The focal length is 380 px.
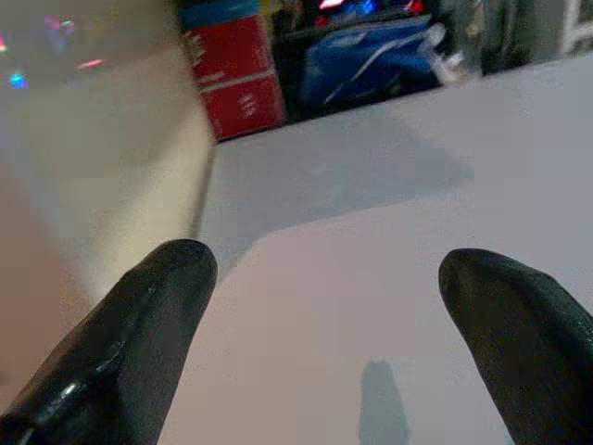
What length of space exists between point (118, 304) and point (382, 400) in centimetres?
14.8

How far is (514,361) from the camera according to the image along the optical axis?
73 millimetres

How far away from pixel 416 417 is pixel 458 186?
232mm

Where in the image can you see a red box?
(236,88)

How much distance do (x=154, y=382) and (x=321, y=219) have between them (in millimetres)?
272

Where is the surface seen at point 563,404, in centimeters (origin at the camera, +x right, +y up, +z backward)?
(4.3, -3.0, -6.1)

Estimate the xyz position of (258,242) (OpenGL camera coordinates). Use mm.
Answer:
(-35, -17, -316)

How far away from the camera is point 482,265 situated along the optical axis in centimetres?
8.7

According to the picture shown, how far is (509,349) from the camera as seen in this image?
75mm

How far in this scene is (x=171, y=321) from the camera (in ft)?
0.25

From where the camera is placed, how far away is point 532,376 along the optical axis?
6.8 centimetres

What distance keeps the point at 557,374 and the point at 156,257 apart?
0.08 m

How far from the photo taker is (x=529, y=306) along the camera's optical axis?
7.0cm

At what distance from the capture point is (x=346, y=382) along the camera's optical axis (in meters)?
0.19

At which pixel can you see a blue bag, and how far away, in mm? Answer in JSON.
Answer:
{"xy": [372, 56], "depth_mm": 753}

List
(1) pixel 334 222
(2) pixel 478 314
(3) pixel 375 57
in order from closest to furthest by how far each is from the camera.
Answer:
(2) pixel 478 314 → (1) pixel 334 222 → (3) pixel 375 57

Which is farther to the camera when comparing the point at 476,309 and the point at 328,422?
the point at 328,422

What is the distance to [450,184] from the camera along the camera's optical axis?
0.35m

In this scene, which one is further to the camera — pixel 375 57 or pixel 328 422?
pixel 375 57
